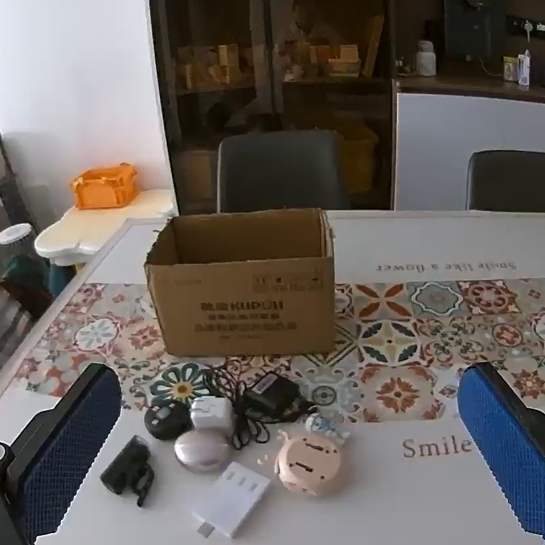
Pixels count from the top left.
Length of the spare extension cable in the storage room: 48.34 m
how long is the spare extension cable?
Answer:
48.34 m
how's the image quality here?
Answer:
Slightly soft, but evenly lit
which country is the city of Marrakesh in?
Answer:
Marrakesh is in Morocco.
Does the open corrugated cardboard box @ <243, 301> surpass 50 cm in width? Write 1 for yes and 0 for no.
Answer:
0
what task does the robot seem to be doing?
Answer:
Probably packing small gadgets into a box
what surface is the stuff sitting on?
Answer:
It's on a white table or tablecloth with a colorful patterned tile-style band across it.
